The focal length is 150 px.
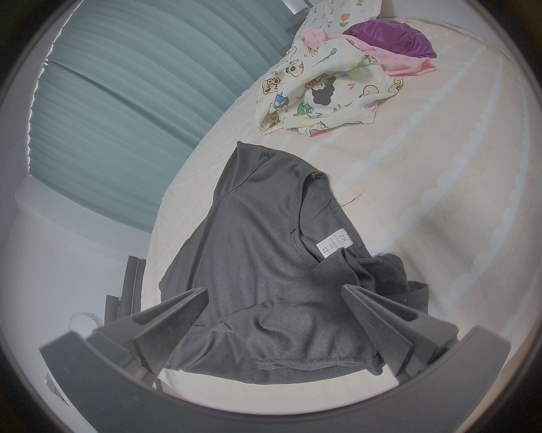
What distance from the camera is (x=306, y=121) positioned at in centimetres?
21.2

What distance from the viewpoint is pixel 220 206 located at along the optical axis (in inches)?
12.22

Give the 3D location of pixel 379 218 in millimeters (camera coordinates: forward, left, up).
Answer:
(122, -105, -2)

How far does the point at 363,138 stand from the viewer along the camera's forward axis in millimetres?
160

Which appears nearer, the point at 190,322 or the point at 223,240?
the point at 190,322

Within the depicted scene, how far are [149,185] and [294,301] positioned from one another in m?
2.124

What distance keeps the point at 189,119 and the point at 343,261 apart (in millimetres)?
1638

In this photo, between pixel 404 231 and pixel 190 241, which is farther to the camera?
pixel 190 241

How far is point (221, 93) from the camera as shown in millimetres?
1050

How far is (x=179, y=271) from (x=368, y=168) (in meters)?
0.469

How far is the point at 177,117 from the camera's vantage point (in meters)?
1.071

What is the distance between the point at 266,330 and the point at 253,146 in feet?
1.057

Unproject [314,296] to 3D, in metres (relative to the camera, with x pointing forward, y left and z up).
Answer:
(0.124, -0.041, -0.075)

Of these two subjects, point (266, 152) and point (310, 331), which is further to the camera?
point (266, 152)

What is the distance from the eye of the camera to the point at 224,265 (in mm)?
235

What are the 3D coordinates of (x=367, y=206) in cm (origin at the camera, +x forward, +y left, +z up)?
(13.3, -9.9, 1.0)

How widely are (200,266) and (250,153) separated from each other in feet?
0.872

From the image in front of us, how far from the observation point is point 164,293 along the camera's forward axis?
373mm

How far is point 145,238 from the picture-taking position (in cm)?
193.6

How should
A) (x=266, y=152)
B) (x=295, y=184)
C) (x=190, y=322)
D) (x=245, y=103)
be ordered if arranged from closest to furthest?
(x=190, y=322)
(x=295, y=184)
(x=266, y=152)
(x=245, y=103)

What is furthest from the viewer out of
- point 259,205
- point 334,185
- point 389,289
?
point 259,205

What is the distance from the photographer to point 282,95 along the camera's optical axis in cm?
21.6

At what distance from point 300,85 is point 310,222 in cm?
22.1
